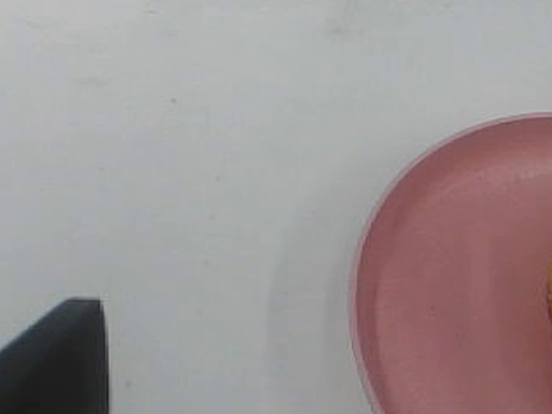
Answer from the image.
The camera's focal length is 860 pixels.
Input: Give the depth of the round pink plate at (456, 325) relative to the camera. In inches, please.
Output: About 14.8 inches
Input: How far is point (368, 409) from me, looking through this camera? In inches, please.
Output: About 14.2 inches
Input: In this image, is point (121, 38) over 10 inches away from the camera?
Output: Yes
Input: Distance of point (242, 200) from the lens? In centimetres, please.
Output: About 42.4 centimetres
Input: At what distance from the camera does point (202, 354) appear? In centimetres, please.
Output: About 38.0 centimetres
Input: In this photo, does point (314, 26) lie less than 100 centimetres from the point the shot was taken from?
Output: Yes
